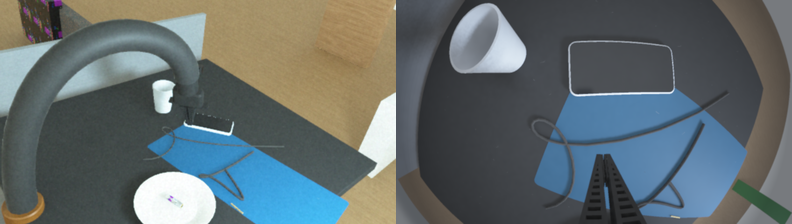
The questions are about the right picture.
The phone at pixel <620, 68> lies at roughly 0.186m from the camera.
Seen from the camera, the cup at pixel <480, 39> lies at a depth of 0.128m.
Measured from the camera, the spot at pixel <595, 123> is 0.201m away.
